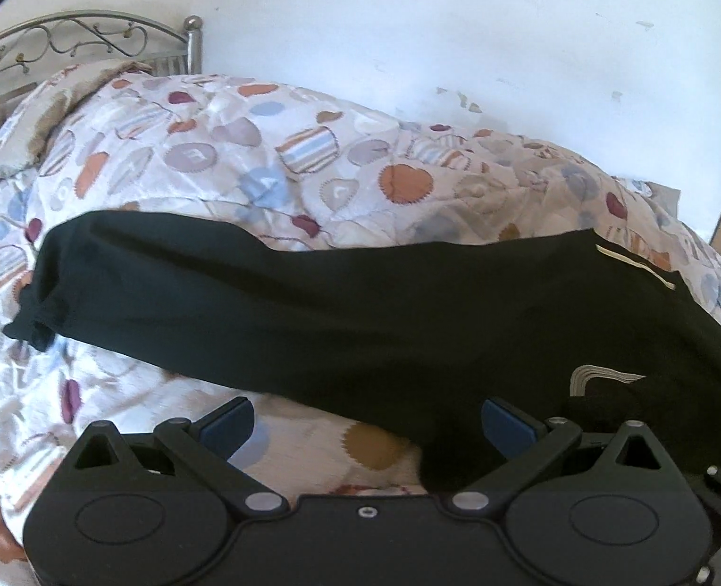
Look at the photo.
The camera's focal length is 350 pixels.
[INFO] the spot at (622, 83) depth (from camera) (millimetres): 780
[INFO] closest to lens, the spot at (443, 471) or the spot at (582, 248): spot at (443, 471)
[INFO] depth to the spot at (323, 578) (millimetres): 39
[INFO] camera-to-spot at (168, 283) distance (millimetres): 246
[INFO] distance camera to the spot at (402, 429) (millimetres): 206
[INFO] the spot at (240, 243) z distance from camera (millimetres): 290
[INFO] range the spot at (240, 243) to the spot at (622, 83) (millimetres): 1285
[INFO] the spot at (168, 283) / the spot at (323, 578) distance (millimetres): 257
